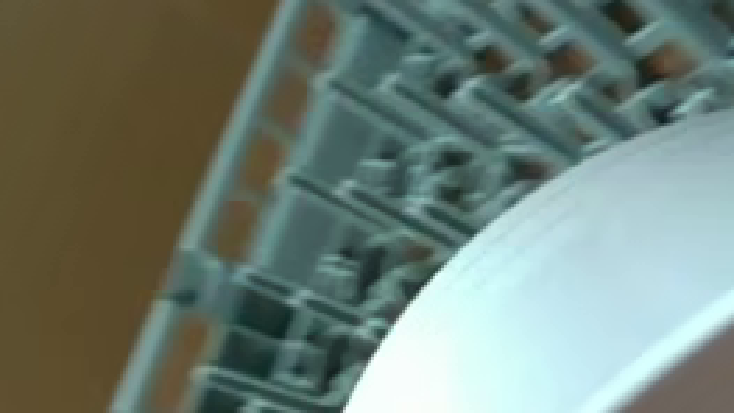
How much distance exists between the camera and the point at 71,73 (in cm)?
60.7

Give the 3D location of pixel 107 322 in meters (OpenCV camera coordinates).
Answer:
(-0.187, 0.083, 0.637)

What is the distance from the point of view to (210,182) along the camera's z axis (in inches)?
19.38

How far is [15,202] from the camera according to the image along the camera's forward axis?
59.0cm

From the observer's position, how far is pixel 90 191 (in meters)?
0.62

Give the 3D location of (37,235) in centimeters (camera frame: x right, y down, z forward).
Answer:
(-22.4, 2.0, 60.1)

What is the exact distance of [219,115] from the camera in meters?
0.68

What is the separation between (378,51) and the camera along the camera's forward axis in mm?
519

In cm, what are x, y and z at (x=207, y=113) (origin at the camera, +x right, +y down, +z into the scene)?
(-11.9, -6.9, 67.3)

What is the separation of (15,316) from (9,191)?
8.5cm

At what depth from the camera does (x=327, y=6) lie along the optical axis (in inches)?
20.47

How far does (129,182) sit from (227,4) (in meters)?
0.15

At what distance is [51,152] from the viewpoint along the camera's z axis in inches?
23.73

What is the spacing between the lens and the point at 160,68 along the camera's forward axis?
64.7 cm
